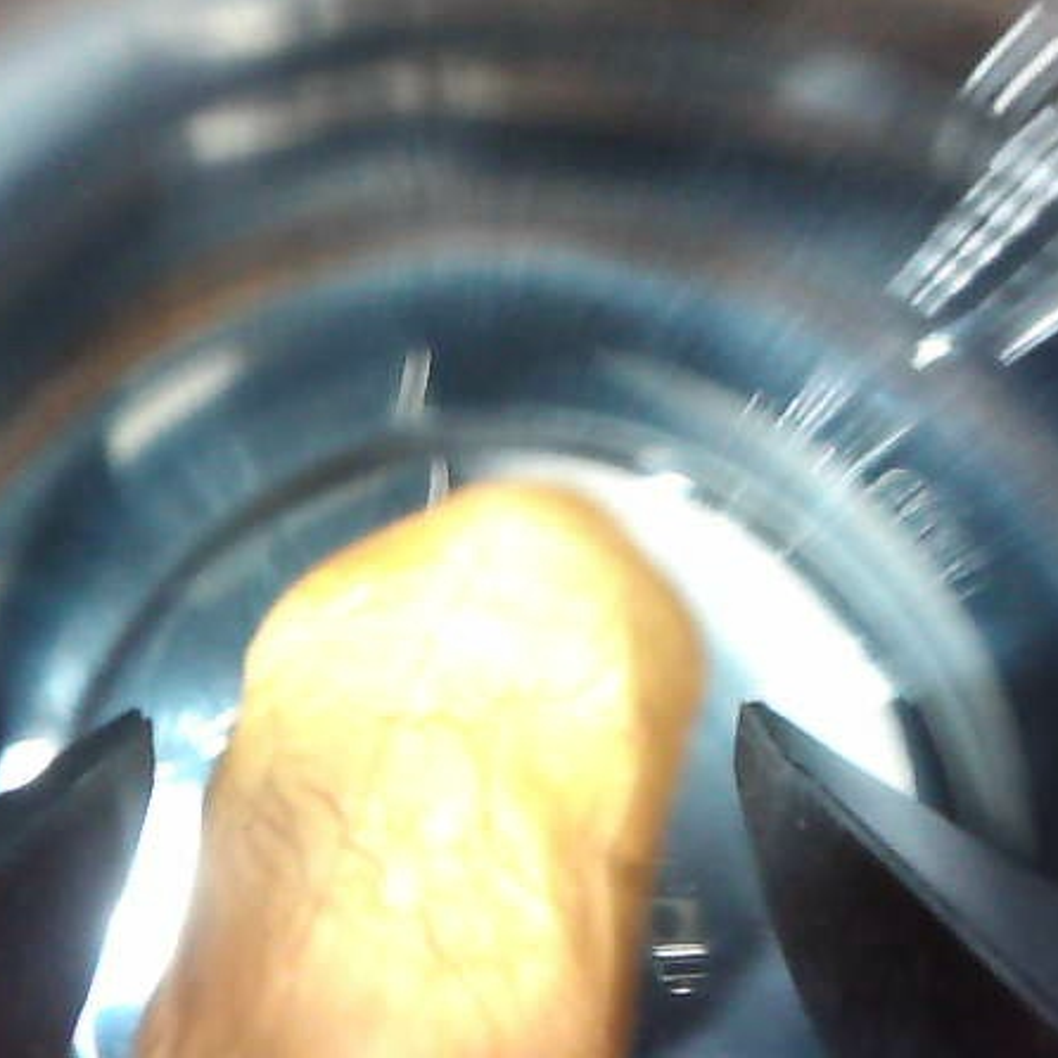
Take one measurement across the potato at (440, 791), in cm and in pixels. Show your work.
Physical span ≈ 4.1 cm
Endpoints: (231, 748), (661, 837)
Span in the image = √((661 - 231)² + (837 - 748)²) = 439 px
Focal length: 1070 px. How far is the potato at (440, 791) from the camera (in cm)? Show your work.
Depth = focal length × physical span / span in the image = 1070 × 4.1 / 439 = 10.0 cm
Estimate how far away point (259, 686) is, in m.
0.104
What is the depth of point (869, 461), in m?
0.158
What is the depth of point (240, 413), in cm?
17.8
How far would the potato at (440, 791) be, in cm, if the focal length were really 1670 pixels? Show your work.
Depth = focal length × physical span / span in the image = 1670 × 4.1 / 439 = 15.6 cm
